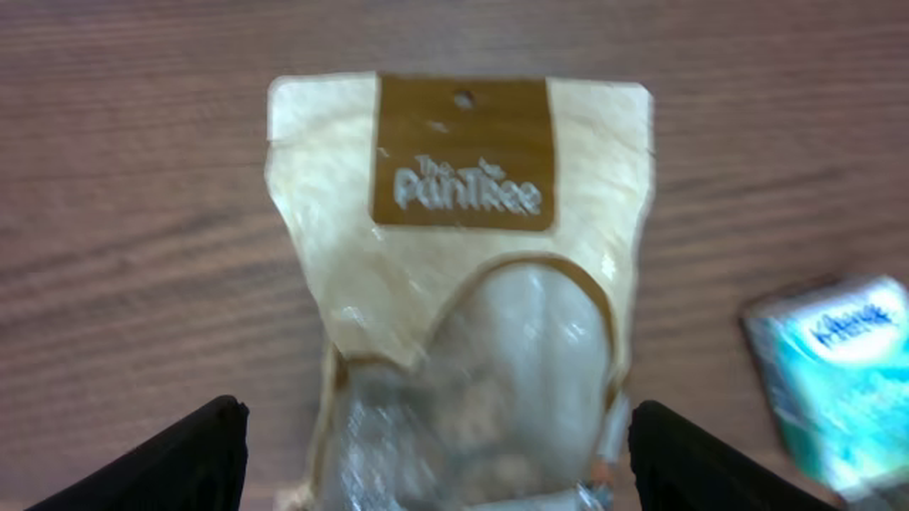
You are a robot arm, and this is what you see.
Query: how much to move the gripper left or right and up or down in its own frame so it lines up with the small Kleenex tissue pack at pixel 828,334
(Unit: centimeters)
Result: 14.2 cm right, 2.8 cm down.
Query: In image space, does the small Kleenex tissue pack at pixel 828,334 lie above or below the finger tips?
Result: Above.
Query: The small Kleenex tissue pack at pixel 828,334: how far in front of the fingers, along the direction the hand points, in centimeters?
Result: 7.3 cm.
